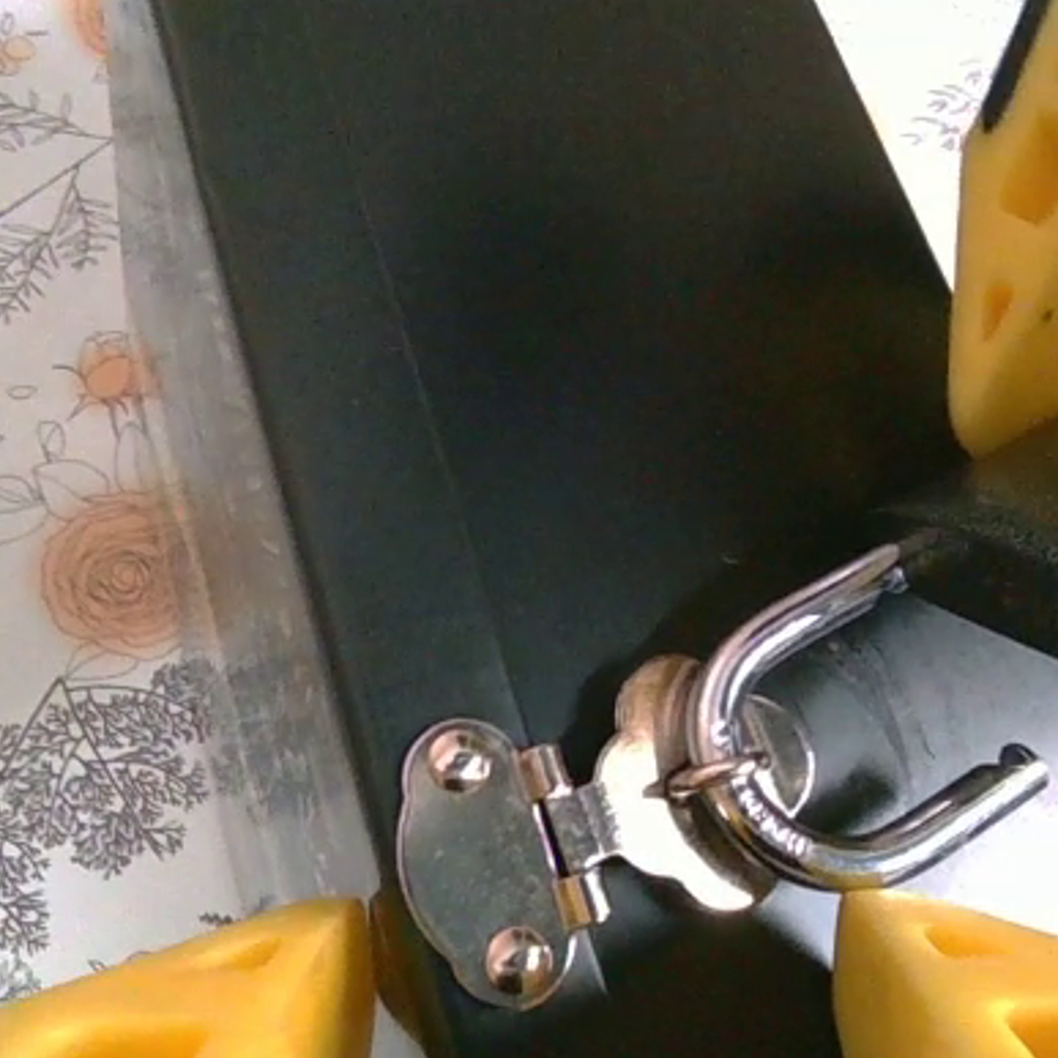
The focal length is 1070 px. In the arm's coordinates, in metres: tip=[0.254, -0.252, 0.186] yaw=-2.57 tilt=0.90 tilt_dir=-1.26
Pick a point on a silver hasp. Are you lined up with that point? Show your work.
Silver hasp: pixel (482, 865)
Where the gripper would land if it went straight down: (606, 940)
Gap right in the image ≈ -0.013 m
Gap up in the image ≈ 0.006 m
Image right, in the arm's axes = (cos(yaw), sin(yaw)) = (cos(-2.57), sin(-2.57)) = (-0.841, -0.541)
Image up, in the arm's axes = (-sin(yaw), cos(yaw)) = (0.541, -0.841)
Move = gap right * image right + gap up * image up = -0.013 * (-0.841, -0.541) + 0.006 * (0.541, -0.841) = (0.014, 0.002) m
Target = tip + move = (0.254, -0.252) + (0.014, 0.002) = (0.268, -0.250) m
Distance to move = sqrt(0.014^2 + 0.002^2) = 0.014 m
Lined up (within 0.02 m)? 0.014 < 0.02, so yes
